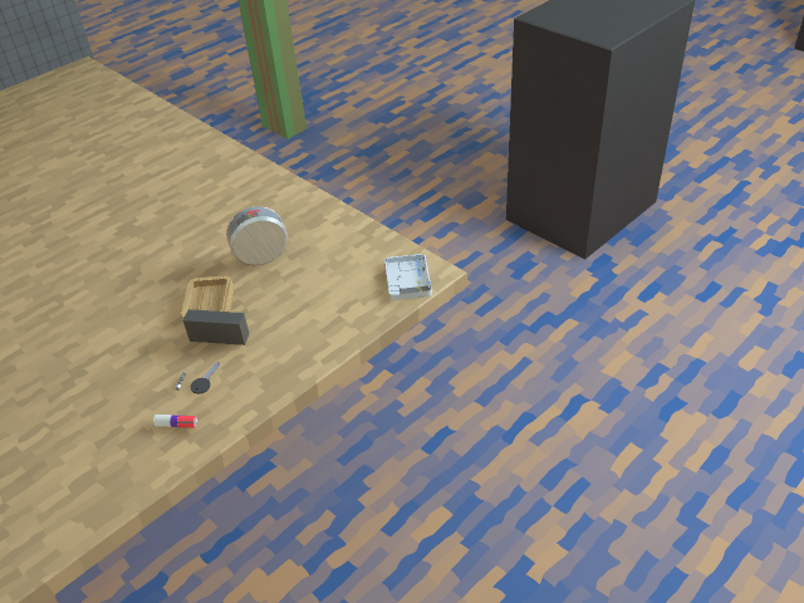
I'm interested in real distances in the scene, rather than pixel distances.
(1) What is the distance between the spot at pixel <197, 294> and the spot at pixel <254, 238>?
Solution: ~11.3 centimeters
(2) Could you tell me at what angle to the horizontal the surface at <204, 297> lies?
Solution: ~0°
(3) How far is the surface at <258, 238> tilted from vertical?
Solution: ~0°
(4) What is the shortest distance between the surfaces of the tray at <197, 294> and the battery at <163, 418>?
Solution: ~16.2 centimeters
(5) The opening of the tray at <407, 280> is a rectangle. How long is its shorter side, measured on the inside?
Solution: ~5.5 centimeters
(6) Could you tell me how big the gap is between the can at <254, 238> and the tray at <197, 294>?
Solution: ~3.2 centimeters
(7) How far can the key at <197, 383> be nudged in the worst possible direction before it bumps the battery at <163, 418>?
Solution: ~4.2 centimeters
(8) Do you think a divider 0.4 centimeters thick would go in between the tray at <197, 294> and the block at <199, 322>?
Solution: yes
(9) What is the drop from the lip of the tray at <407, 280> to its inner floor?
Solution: ~0.9 centimeters
